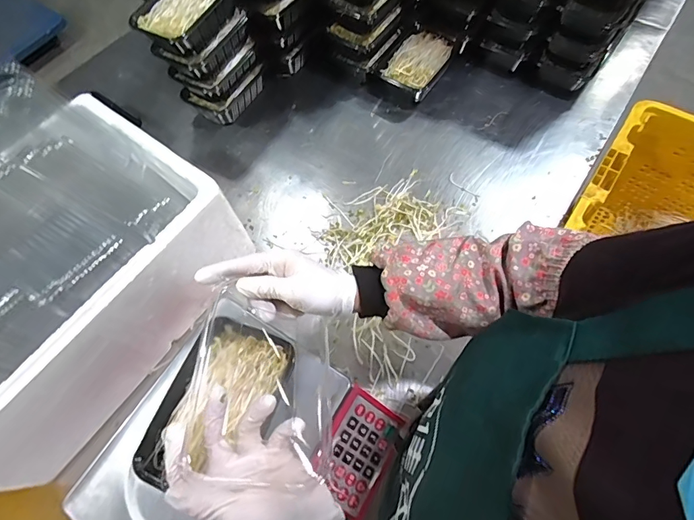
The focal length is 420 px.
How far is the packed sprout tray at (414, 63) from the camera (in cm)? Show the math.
Endpoints: (442, 36), (390, 94)
True size ≈ 17.1 cm
Size in pixels = √((442 - 390)² + (94 - 36)²) = 78 px
Distance from the camera = focal length · true size / size in pixels = 420 · 17.1 / 78 = 92.1 cm
